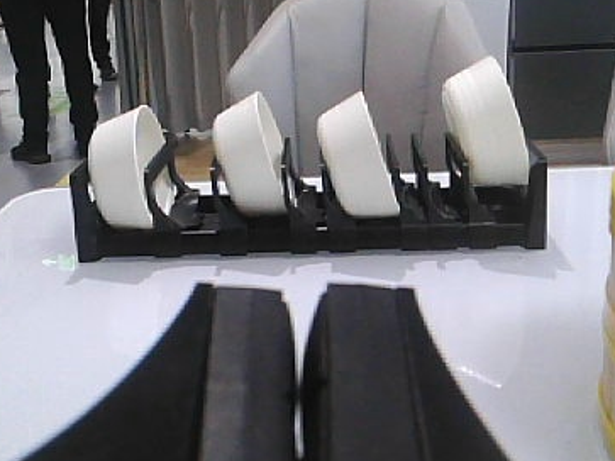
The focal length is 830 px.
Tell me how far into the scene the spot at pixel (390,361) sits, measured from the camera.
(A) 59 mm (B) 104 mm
(B) 104 mm
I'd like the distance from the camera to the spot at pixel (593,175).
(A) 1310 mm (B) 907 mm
(B) 907 mm
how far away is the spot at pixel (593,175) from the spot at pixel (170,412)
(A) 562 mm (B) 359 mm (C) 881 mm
(C) 881 mm
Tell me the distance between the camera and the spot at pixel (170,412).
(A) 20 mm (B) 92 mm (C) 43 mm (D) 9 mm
(B) 92 mm
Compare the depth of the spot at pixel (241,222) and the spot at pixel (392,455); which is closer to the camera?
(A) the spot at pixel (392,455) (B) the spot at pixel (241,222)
(A) the spot at pixel (392,455)
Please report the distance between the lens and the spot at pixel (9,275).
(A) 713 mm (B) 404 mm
(A) 713 mm
